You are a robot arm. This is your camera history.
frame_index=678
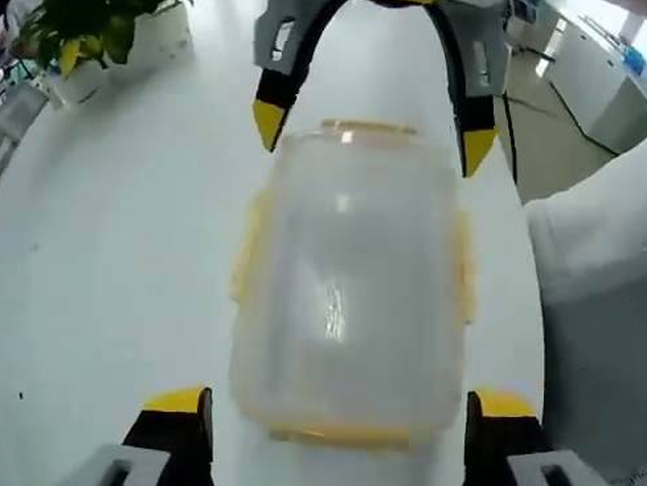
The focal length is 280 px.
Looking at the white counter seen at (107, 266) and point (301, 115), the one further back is point (301, 115).
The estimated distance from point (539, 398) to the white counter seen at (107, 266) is 41.1 centimetres.
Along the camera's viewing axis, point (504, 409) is 6.8 centimetres out.
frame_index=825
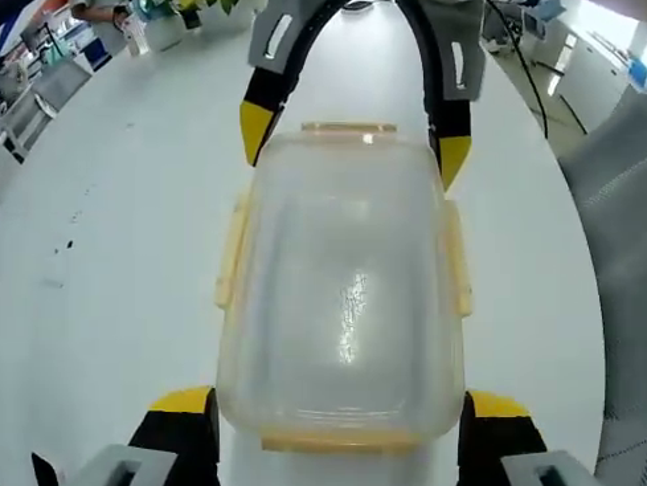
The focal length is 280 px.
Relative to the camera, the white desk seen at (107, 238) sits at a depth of 23.5 centimetres.
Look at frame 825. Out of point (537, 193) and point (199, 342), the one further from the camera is point (537, 193).
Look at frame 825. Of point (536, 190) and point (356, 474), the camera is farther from point (536, 190).
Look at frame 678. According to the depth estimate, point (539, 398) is 15.0 centimetres from the camera.
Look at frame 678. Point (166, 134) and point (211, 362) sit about 27.1 centimetres from each other.
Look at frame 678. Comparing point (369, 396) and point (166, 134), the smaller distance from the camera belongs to point (369, 396).
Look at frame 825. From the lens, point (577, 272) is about 18.4 centimetres away.
